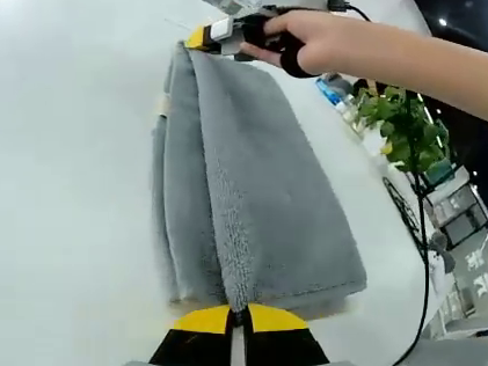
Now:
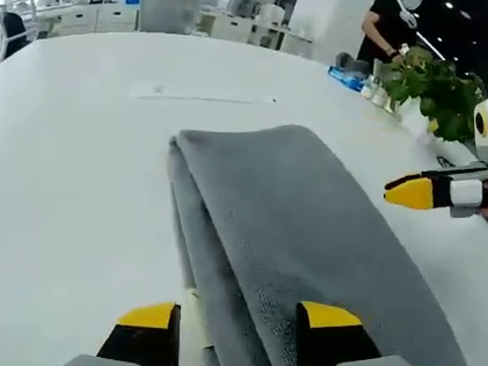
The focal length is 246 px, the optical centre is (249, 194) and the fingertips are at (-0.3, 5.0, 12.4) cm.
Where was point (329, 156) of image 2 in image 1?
[294, 117]
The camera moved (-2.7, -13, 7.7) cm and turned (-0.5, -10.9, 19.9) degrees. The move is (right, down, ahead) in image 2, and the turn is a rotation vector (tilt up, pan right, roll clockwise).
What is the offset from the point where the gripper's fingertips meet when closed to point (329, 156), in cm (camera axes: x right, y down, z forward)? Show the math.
In image 1: (294, 117)
Lens distortion: too large to triangulate
Estimated depth ≈ 27.6 cm
Right of the camera ≈ 9.4 cm
Down from the camera ≈ -4.4 cm
From the fingertips = (right, down, depth) - fingertips = (9.4, -4.4, 27.6) - (-0.3, 5.0, 12.4) = (9.7, -9.4, 15.2) cm
Would the fingertips close on that exact spot? no
